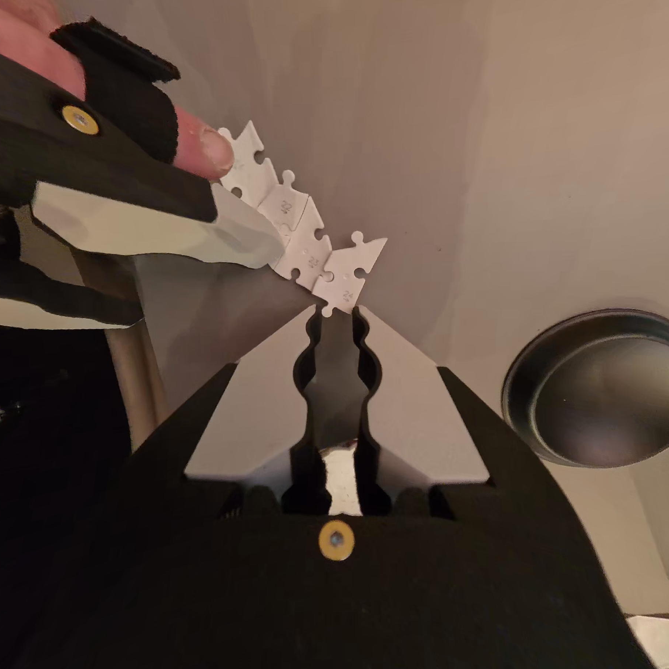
What distance is the spot at 284,221 from the camera at? In inches, please. A rough figure will do. Use a full sentence.
Answer: The estimated depth of the spot at 284,221 from the camera is 6 inches.
Find which of the spot at 528,611 and the spot at 431,422 lies farther from the camera. Use a full sentence.
Answer: Of the spot at 528,611 and the spot at 431,422, the more distant from the viewpoint is the spot at 431,422.
Is the spot at 564,157 nearer the camera than the spot at 622,634, or is it the reverse? Use a full sentence.
Answer: Looking at the spot at 564,157 and the spot at 622,634, the camera sits closer to the spot at 622,634.
what depth is the spot at 112,210 at
In inches, please. A rough figure will do. Use a full sentence.
Answer: The spot at 112,210 lies at roughly 3 inches from the camera.
